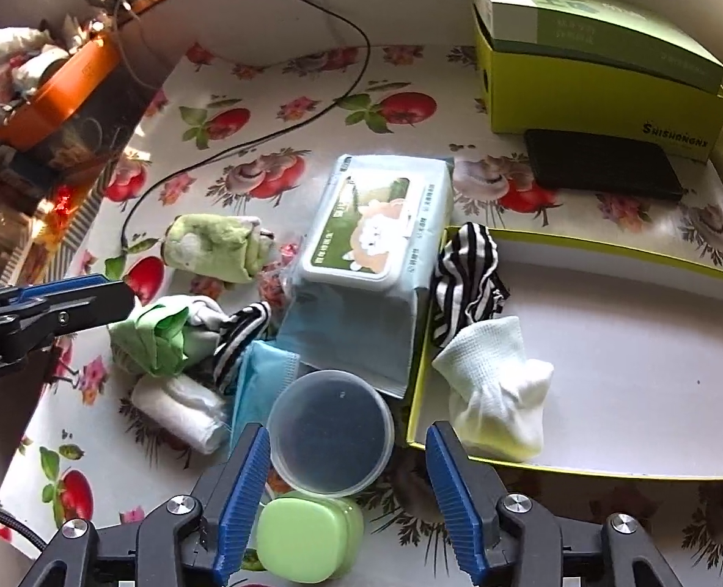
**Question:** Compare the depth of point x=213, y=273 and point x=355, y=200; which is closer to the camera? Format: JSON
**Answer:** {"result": "point x=355, y=200"}

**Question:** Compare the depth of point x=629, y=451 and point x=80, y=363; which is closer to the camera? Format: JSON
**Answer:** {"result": "point x=629, y=451"}

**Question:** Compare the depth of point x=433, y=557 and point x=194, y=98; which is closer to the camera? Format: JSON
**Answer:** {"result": "point x=433, y=557"}

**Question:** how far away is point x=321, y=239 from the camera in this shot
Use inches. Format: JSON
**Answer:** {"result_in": 9.5}

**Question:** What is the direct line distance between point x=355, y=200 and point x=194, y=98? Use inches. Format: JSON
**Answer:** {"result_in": 16.5}

